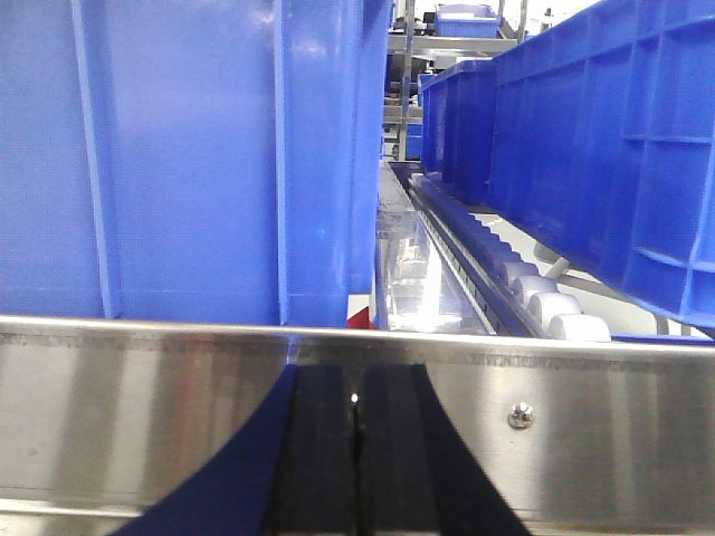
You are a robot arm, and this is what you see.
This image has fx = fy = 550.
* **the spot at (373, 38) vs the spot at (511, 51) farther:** spot at (511, 51)
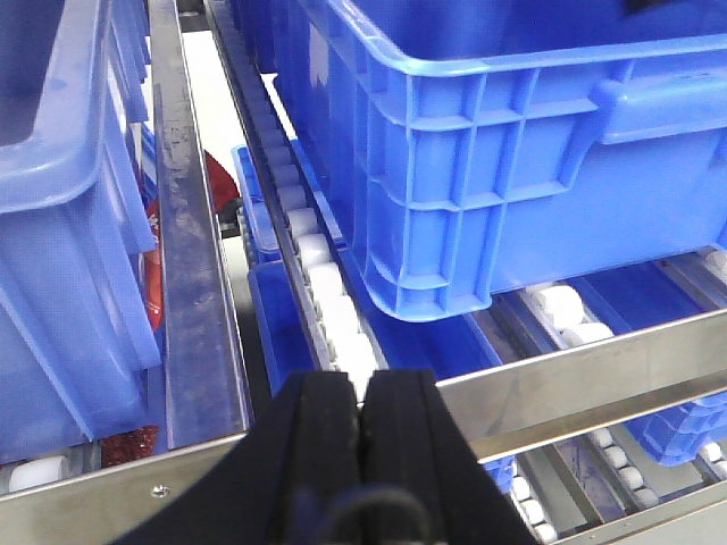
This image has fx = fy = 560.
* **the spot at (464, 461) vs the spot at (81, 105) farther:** spot at (81, 105)
